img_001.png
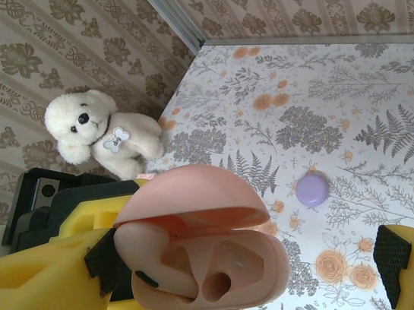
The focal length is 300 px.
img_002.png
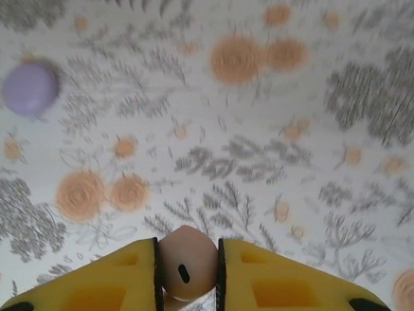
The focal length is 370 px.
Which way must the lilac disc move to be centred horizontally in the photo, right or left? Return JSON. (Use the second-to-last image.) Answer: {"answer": "left"}
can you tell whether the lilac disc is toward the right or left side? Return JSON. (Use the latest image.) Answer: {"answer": "left"}
